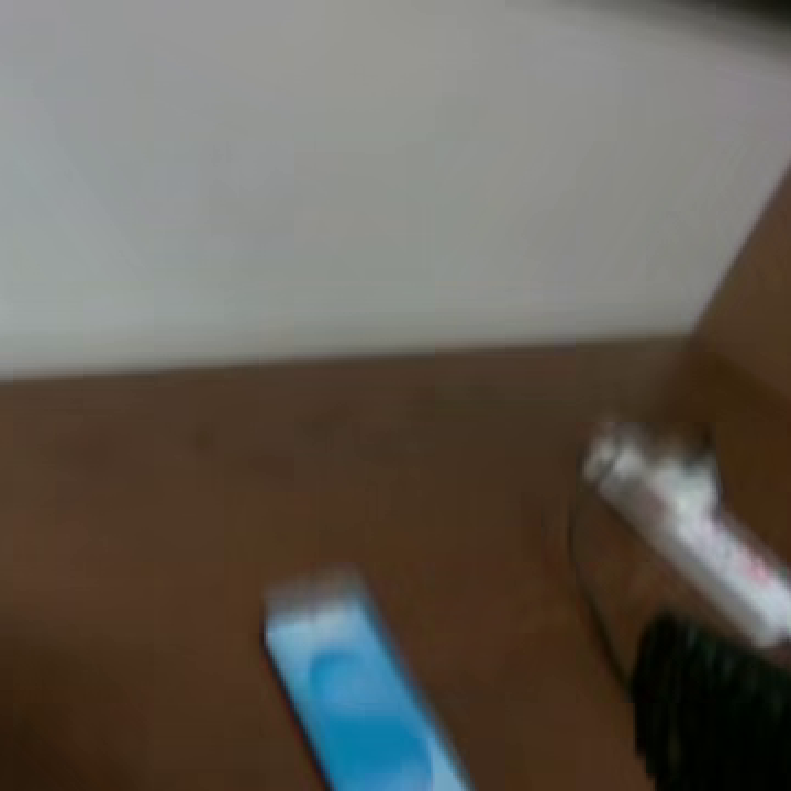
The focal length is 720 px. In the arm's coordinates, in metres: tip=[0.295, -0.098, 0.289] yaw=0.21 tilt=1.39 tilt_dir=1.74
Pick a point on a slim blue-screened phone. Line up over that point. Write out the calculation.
Slim blue-screened phone: pixel (385, 750)
Where the gripper would land: below the image
Error right in the image ≈ 0.126 m
Error up in the image ≈ 0.145 m
Image right, in the arm's axes = (cos(yaw), sin(yaw)) = (cos(0.21), sin(0.21)) = (0.978, 0.208)
Image up, in the arm's axes = (-sin(yaw), cos(yaw)) = (-0.208, 0.978)
Move = error right * image right + error up * image up = 0.126 * (0.978, 0.208) + 0.145 * (-0.208, 0.978) = (0.093, 0.168) m
Goal = tip + move = (0.295, -0.098) + (0.093, 0.168) = (0.388, 0.070) m
Distance to move = sqrt(0.093^2 + 0.168^2) = 0.192 m
Lined up already (within 0.02 m)? 0.192 >= 0.02, so no
